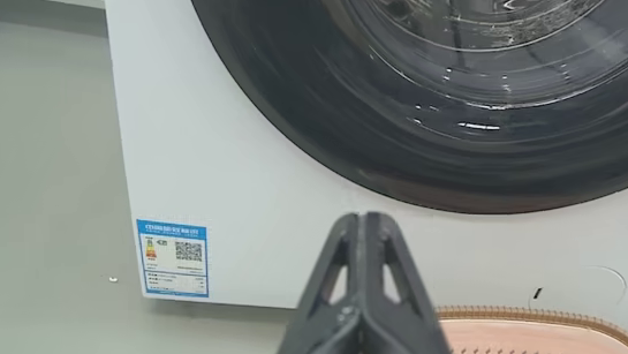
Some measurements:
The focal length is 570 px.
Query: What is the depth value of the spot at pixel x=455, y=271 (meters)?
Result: The depth is 0.59 m.
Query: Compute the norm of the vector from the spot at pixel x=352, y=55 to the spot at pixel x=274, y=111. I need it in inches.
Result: They're about 3 in apart.
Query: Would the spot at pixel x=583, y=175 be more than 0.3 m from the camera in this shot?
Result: yes
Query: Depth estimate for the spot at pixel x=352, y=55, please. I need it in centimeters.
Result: Estimated at 44 cm.
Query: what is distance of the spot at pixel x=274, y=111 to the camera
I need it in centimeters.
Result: 46 cm or so.
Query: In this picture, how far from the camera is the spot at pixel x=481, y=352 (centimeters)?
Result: 53 cm.
